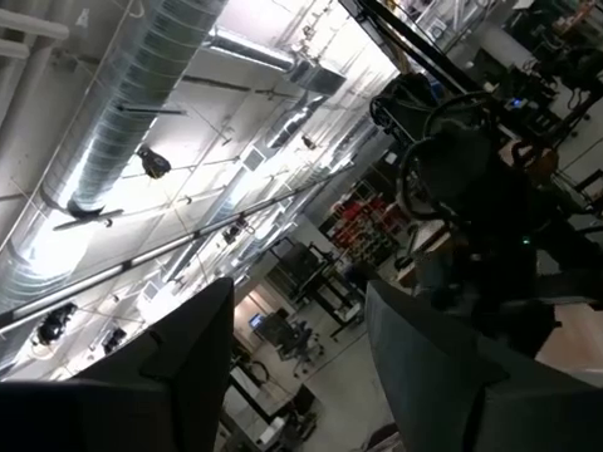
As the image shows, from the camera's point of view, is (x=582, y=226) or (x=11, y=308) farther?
(x=11, y=308)

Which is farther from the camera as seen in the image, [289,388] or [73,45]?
[289,388]

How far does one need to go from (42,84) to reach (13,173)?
757mm

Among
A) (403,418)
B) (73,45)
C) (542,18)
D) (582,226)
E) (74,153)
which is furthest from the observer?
(542,18)

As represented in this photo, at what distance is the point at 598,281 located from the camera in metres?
0.305

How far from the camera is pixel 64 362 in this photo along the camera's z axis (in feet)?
15.921

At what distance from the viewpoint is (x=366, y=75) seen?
5770mm

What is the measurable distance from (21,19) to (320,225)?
4.143 meters

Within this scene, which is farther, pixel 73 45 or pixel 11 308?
pixel 11 308

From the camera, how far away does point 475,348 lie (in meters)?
0.069

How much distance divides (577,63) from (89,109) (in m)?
2.798

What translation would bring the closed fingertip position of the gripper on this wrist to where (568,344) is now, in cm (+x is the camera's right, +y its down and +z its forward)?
(36.3, 14.3, 46.8)

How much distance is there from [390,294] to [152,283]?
5684mm

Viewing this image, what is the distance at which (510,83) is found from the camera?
3078 mm

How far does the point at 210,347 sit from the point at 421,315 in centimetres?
4.2

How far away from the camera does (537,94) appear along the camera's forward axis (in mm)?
2830

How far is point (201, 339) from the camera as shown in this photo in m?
0.070

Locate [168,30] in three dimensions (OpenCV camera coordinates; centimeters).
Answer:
(-80.9, -119.1, 242.6)

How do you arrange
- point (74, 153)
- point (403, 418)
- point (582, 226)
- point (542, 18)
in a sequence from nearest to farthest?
point (403, 418) → point (582, 226) → point (74, 153) → point (542, 18)

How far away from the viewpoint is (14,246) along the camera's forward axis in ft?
9.909

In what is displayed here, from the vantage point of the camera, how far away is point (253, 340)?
16.531 feet

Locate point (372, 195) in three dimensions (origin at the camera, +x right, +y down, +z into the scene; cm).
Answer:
(92.2, -40.3, 543.8)

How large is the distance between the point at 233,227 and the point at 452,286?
211.60 inches

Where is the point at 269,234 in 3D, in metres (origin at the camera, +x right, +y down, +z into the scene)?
(-0.451, 0.114, 5.615)

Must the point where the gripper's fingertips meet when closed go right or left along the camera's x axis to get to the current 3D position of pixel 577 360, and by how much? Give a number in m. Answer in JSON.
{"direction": "right", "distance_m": 0.347}

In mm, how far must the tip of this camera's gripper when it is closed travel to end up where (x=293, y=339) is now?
5195

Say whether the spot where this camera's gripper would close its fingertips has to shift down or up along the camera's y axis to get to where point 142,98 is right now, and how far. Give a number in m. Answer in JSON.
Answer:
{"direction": "up", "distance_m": 0.900}
